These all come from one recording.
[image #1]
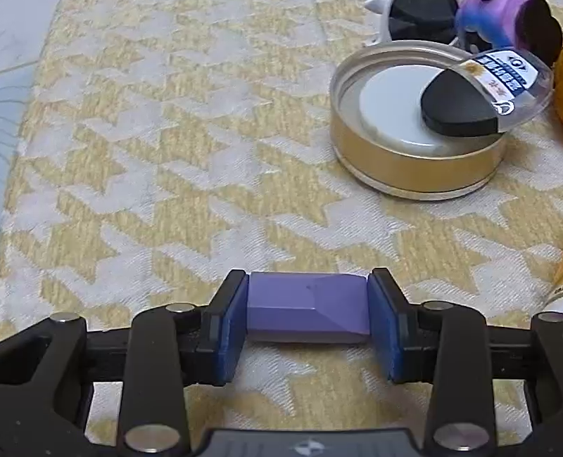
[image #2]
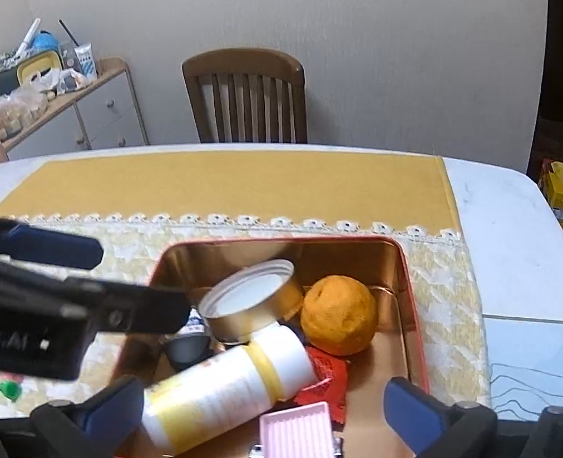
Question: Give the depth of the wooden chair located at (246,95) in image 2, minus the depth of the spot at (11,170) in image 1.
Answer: 97.8cm

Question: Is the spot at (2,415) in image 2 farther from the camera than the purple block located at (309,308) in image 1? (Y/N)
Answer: Y

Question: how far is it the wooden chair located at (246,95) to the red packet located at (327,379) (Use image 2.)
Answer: 109.3cm

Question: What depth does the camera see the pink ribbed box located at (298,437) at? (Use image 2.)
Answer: 22.3cm

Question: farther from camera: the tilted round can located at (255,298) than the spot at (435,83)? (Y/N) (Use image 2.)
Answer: N

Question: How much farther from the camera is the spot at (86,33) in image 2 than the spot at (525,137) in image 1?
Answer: 97.8cm

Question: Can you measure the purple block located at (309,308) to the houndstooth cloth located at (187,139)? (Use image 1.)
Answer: 12.0cm

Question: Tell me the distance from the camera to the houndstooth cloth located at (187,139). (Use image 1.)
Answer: 23.5cm

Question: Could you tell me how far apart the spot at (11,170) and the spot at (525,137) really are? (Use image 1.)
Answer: 24.3cm

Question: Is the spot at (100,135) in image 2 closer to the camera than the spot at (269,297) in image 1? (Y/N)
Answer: N

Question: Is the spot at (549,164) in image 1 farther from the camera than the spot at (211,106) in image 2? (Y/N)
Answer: N

